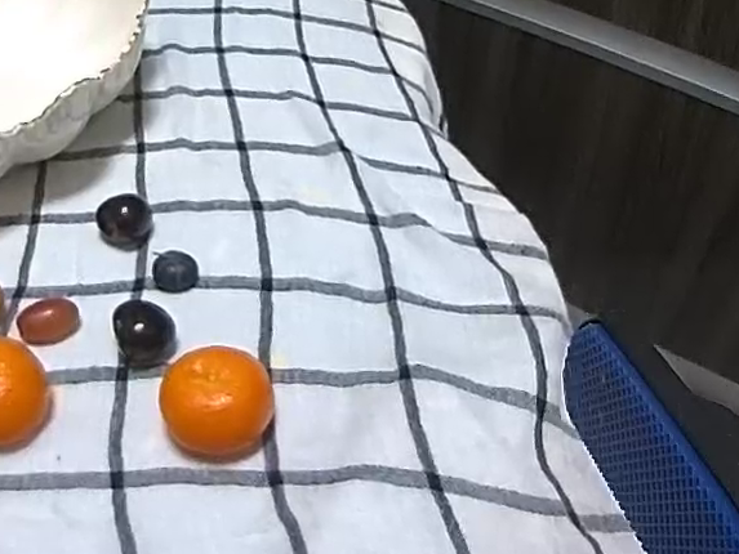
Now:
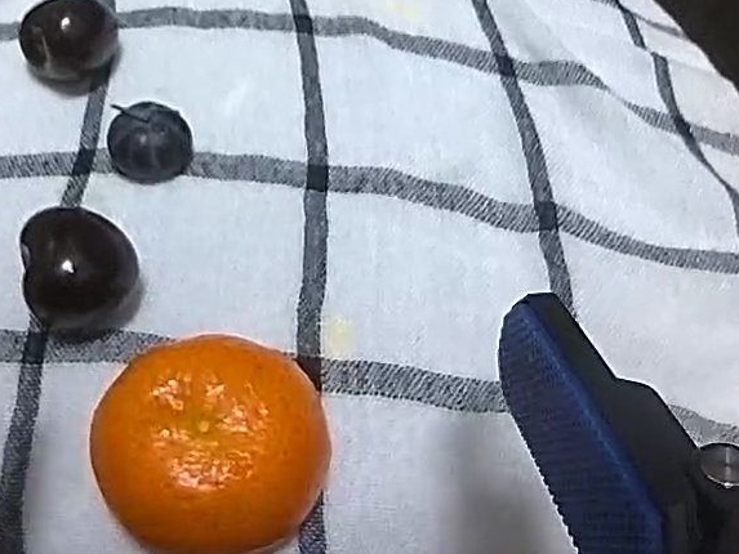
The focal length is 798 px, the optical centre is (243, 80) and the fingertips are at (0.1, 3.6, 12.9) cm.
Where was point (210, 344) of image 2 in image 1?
[214, 349]
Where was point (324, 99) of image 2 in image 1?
[269, 245]
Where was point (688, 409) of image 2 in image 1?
[469, 381]
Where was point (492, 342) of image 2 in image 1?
[359, 355]
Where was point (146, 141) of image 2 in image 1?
[174, 270]
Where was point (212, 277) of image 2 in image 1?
[211, 336]
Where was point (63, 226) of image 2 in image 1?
[135, 308]
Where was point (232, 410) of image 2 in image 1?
[225, 370]
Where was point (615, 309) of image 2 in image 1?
[427, 337]
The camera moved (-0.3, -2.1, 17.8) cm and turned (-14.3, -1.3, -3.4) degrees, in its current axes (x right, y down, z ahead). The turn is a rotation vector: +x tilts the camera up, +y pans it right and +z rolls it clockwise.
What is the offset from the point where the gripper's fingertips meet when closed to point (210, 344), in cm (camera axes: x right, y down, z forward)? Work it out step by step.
In image 1: (214, 349)
Lens distortion: small
Corrected for the turn = (214, 349) rotated by (14.3, 1.3, 3.4) degrees = (224, 139)
Parallax in y = 139 − 344 = -205 px
Pixels from centre = 139 − 80 = 59 px
Depth = (focal length × move down − pixels from centre × move ahead) / parallax = (798 × (-2.1) − 59 × 17.8) / (-205) = (-1675.8 − 1050.2) / (-205) = -2726 / (-205) = 13.3 cm
Right of the camera ≈ -0.6 cm
Down from the camera ≈ 4.6 cm
Offset = (right, down, depth) − fingertips = (-0.6, 4.6, 13.3) − (0.1, 3.6, 12.9) = (-0.7, 1.0, 0.4) cm
If I closed now, would that point be between the fingertips? maybe
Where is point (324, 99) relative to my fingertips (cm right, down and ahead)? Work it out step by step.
In image 1: (269, 245)
Lens distortion: too large to triangulate
Depth ≈ 21.6 cm
Right of the camera = (x − centre x) × depth / focal length = (324 − 243) × 21.6 / 798 = 2.2 cm
Down from the camera = (y − centre y) × depth / focal length = (99 − 80) × 21.6 / 798 = 0.5 cm
Offset = (right, down, depth) − fingertips = (2.2, 0.5, 21.6) − (0.1, 3.6, 12.9) = (2.1, -3.1, 8.7) cm
If I closed now, would that point be between the fingertips? no
